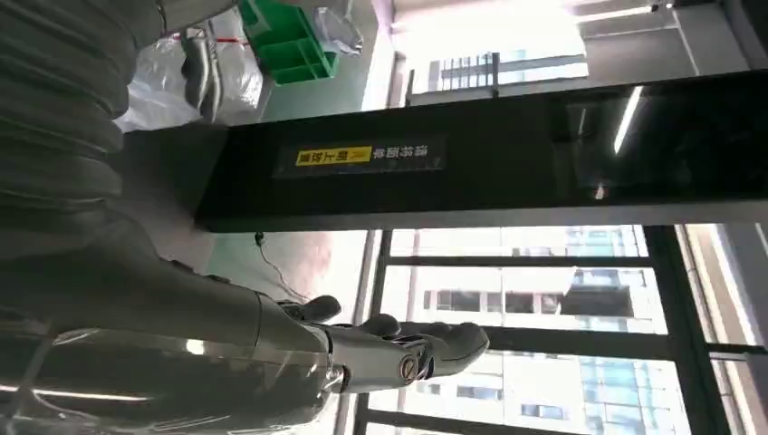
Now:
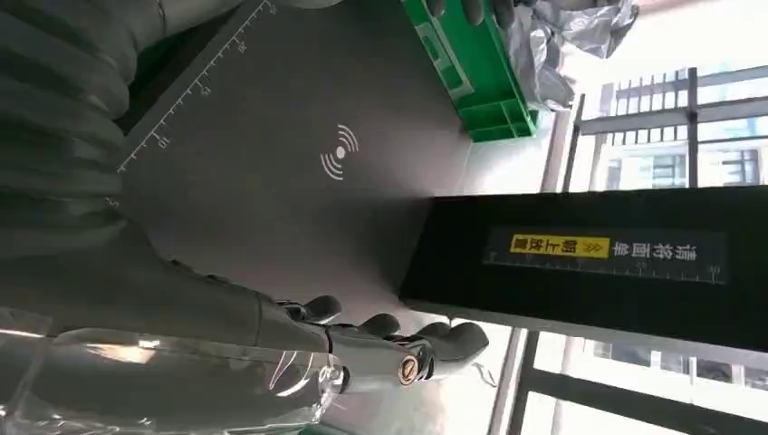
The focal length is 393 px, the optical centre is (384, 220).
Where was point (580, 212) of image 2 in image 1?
[349, 128]
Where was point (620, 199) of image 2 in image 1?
[379, 117]
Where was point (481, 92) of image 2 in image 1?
[277, 31]
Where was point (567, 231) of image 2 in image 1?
[339, 144]
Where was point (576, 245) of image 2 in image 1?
[347, 154]
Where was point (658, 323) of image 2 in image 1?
[399, 203]
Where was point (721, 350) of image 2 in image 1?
[436, 215]
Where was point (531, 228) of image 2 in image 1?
[312, 145]
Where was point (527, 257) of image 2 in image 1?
[310, 168]
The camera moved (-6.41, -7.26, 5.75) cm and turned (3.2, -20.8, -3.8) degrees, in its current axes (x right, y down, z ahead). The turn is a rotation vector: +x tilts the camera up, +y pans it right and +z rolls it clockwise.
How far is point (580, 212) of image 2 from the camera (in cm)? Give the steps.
Match in image 1: (349, 128)
Lens distortion: small
Without the rotation = (349, 128) rotated by (-3.2, 20.8, 3.8) degrees = (500, 151)
Shift in x = 500 - 580 = -80 px
Pixels from centre = 500 - 384 = 116 px
Depth = (focal length * move right - pixels from centre * move ahead) / shift = (393 * (-6.41) - 116 * 5.75) / (-80) = (-2519.13 - 667) / (-80) = -3186.13 / (-80) = 39.8 cm
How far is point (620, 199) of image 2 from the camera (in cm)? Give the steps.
Match in image 1: (379, 117)
Lens distortion: small
Without the rotation = (379, 117) rotated by (-3.2, 20.8, 3.8) degrees = (533, 139)
Shift in x = 533 - 620 = -87 px
Pixels from centre = 533 - 384 = 149 px
Depth = (focal length * move right - pixels from centre * move ahead) / shift = (393 * (-6.41) - 149 * 5.75) / (-87) = (-2519.13 - 856.75) / (-87) = -3375.88 / (-87) = 38.8 cm
